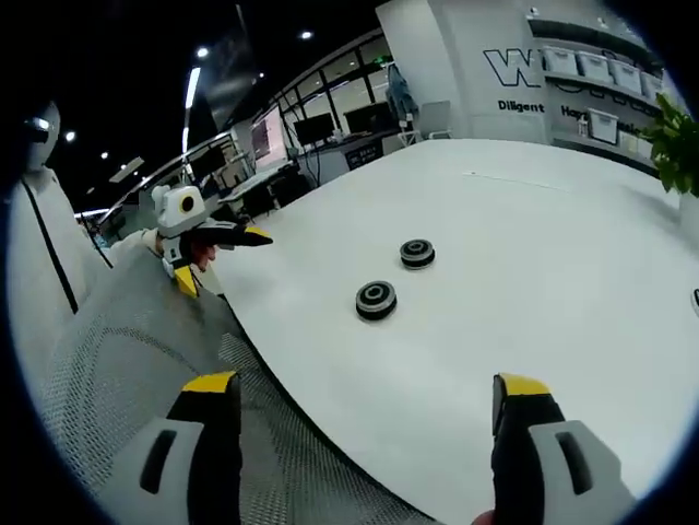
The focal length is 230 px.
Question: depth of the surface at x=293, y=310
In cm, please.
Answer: Approximately 28.4 cm.

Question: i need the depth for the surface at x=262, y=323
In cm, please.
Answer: Approximately 28.0 cm.

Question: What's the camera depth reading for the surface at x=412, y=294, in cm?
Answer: Approximately 24.6 cm.

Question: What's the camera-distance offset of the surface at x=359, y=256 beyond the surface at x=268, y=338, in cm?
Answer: Approximately 8.4 cm.

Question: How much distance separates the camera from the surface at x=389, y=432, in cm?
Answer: Approximately 13.9 cm.

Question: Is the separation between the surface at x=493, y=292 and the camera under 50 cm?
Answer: Yes.

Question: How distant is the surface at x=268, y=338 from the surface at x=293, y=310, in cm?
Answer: Approximately 5.0 cm.

